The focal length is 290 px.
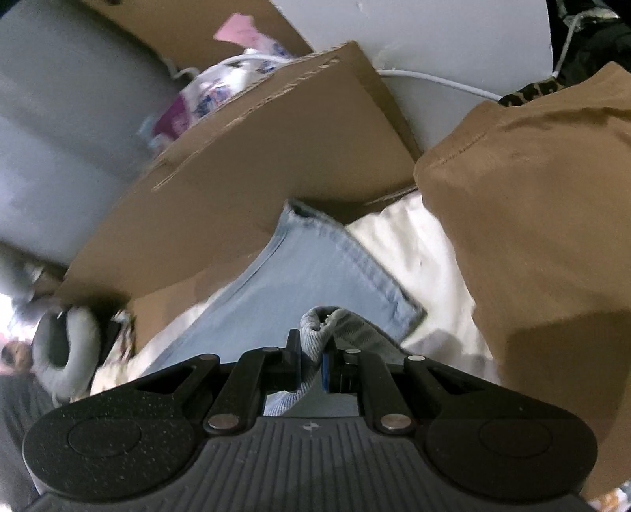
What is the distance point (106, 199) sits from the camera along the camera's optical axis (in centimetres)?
34.7

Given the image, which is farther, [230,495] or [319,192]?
[319,192]

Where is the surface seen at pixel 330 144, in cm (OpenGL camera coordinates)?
(2.1, 10.9, -25.9)

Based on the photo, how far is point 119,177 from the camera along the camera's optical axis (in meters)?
0.340

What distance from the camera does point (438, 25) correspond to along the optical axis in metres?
0.132

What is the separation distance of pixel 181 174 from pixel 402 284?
0.256m

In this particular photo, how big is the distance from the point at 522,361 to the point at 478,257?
2.91 inches

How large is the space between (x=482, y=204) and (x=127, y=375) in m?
0.738

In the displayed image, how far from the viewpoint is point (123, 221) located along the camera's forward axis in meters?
0.326

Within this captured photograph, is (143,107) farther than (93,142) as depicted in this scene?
Yes

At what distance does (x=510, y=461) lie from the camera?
1.39 inches

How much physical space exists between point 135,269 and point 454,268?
0.470 metres

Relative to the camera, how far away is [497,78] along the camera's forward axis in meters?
0.166

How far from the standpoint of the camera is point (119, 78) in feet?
1.089

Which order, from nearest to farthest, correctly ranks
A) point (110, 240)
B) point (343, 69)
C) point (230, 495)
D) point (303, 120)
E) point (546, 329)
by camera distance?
point (230, 495), point (546, 329), point (343, 69), point (303, 120), point (110, 240)

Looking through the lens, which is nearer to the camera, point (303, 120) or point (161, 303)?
point (303, 120)

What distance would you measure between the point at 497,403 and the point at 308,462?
47mm

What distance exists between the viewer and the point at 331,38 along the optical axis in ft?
0.502

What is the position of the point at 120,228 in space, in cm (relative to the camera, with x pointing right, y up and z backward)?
(-25.5, 4.4, -33.6)

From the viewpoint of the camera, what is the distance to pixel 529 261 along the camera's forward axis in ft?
0.466

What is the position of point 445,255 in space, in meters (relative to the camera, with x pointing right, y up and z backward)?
(0.141, 0.006, -0.281)

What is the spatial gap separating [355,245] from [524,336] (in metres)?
0.216

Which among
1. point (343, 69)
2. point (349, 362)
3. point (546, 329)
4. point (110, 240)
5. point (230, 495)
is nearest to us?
point (230, 495)
